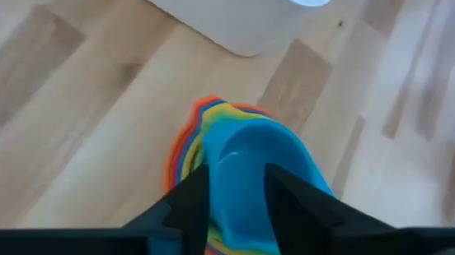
The side-to-side move that centers the gripper on the light blue cup near x=259, y=159 is 2cm to the right.
Along the gripper's pointing direction, the light blue cup near x=259, y=159 lies ahead of the fingertips by 5cm.
